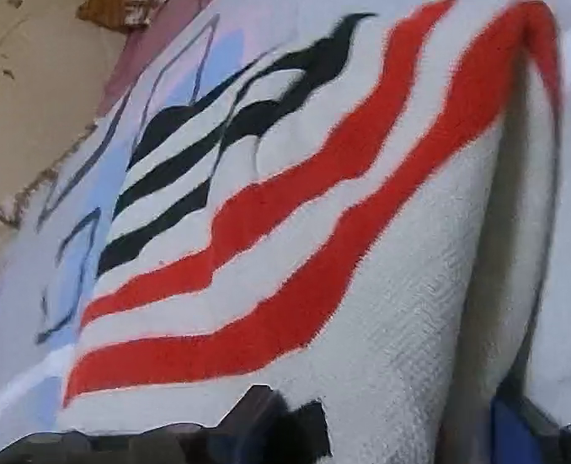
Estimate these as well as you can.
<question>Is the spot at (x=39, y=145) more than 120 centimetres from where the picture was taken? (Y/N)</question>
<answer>Y</answer>
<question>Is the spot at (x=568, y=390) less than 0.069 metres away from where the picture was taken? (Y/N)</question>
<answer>N</answer>
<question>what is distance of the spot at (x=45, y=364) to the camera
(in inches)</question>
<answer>Approx. 19 inches</answer>
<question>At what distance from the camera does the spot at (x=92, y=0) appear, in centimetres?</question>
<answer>Approx. 197 centimetres</answer>
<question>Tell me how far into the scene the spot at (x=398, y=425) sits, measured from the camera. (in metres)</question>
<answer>Approx. 0.11 metres</answer>
